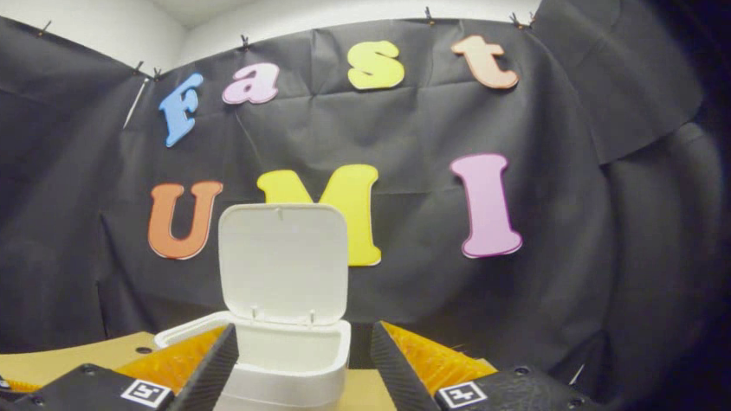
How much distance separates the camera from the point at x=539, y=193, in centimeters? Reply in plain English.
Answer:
The estimated depth of the point at x=539, y=193 from the camera is 65.4 cm.
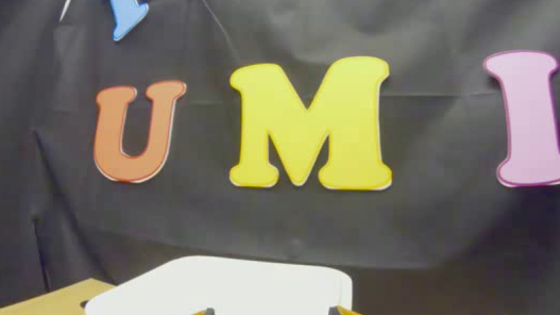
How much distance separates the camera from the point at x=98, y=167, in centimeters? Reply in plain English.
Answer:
The estimated depth of the point at x=98, y=167 from the camera is 89.6 cm.
